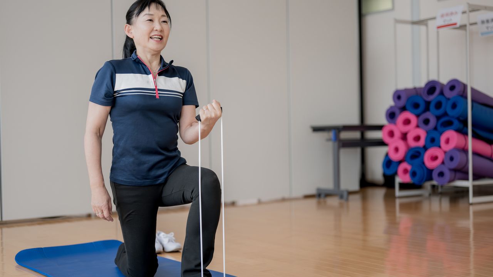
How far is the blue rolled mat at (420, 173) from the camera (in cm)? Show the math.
Edges: (409, 174), (432, 174)
True size across the line of sight ~ 22.3 cm
Apparent size = 432 - 409 = 23 px
Focal length ~ 530 px
Depth = focal length * true size / apparent size = 530 * 22.3 / 23 = 513.9 cm
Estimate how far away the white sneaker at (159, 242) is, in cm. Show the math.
Edges: (157, 233), (159, 253)
True size across the line of sight ~ 11.9 cm
Apparent size = sqrt((159 - 157)**2 + (253 - 233)**2) = 20 px
Depth = focal length * true size / apparent size = 530 * 11.9 / 20 = 315.4 cm
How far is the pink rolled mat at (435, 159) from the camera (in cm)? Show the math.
Edges: (433, 146), (433, 169)
True size across the line of sight ~ 21.6 cm
Apparent size = 169 - 146 = 23 px
Depth = focal length * true size / apparent size = 530 * 21.6 / 23 = 497.7 cm
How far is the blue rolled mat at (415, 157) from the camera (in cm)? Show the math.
Edges: (405, 156), (423, 156)
True size across the line of sight ~ 18.8 cm
Apparent size = 423 - 405 = 18 px
Depth = focal length * true size / apparent size = 530 * 18.8 / 18 = 553.6 cm
